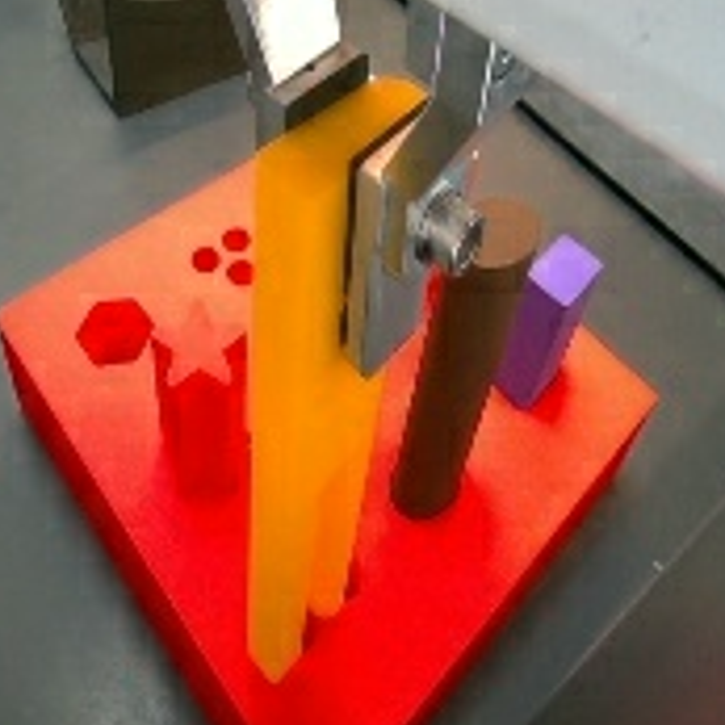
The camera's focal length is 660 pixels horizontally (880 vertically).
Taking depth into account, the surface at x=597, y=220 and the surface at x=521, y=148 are 3 inches apart.
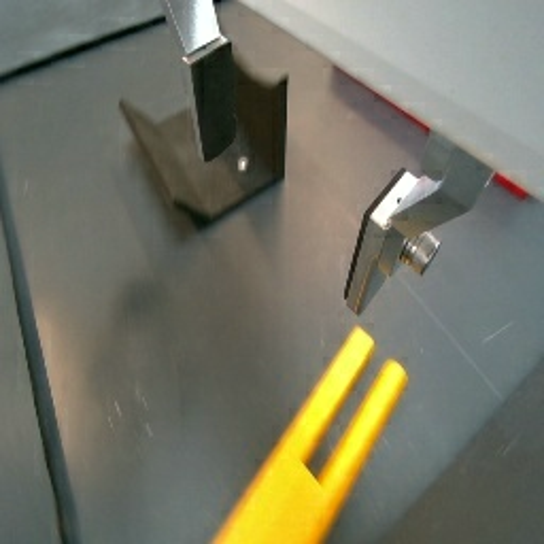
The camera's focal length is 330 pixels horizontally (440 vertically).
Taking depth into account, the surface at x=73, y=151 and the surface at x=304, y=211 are 9 inches apart.
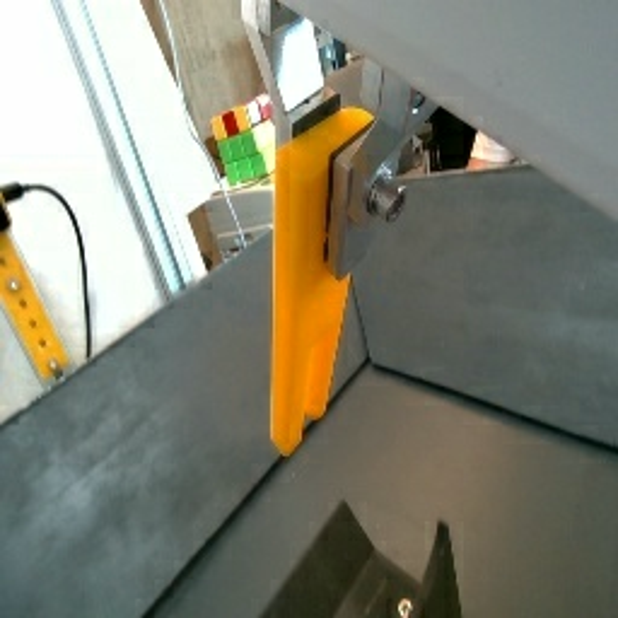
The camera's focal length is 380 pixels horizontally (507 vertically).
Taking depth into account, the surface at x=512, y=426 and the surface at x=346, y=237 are 13 inches apart.
